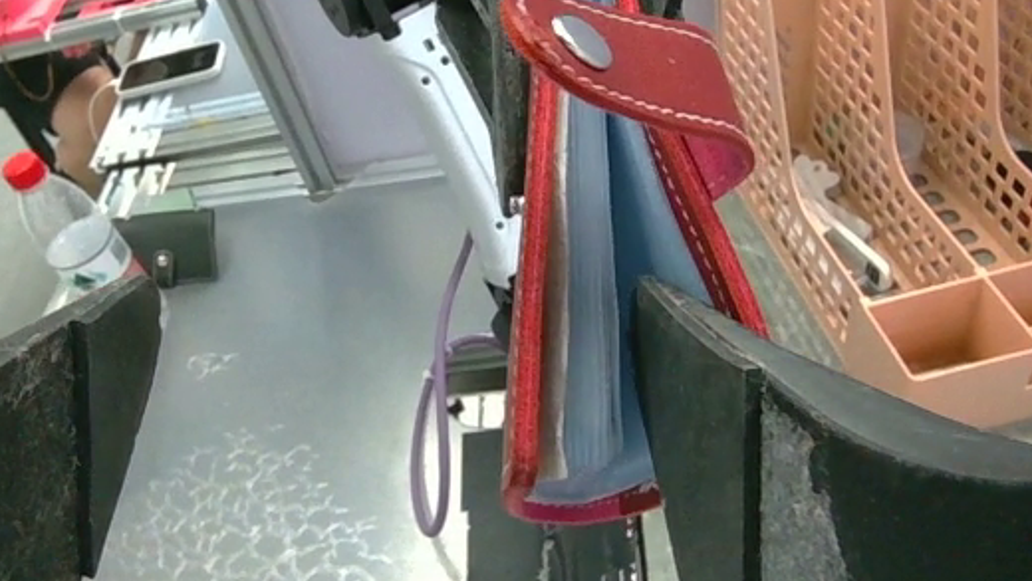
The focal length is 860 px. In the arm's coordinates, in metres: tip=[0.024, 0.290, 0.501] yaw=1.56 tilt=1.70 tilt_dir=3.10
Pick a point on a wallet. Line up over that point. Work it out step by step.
Wallet: pixel (638, 157)
Going straight down, the gripper lands: below the picture
Gap right in the picture ≈ 0.044 m
Gap up in the picture ≈ 0.004 m
Picture right, in the arm's axes = (cos(yaw), sin(yaw)) = (cos(1.56), sin(1.56)) = (0.011, 1.000)
Picture up, in the arm's axes = (-sin(yaw), cos(yaw)) = (-1.000, 0.011)
Move = gap right * picture right + gap up * picture up = 0.044 * (0.011, 1.000) + 0.004 * (-1.000, 0.011) = (-0.004, 0.044) m
Target = tip + move = (0.024, 0.290) + (-0.004, 0.044) = (0.020, 0.334) m
Length of the move = sqrt((-0.004)^2 + 0.044^2) = 0.044 m
Lined up to begin with (within 0.02 m)? 0.044 >= 0.02, so no
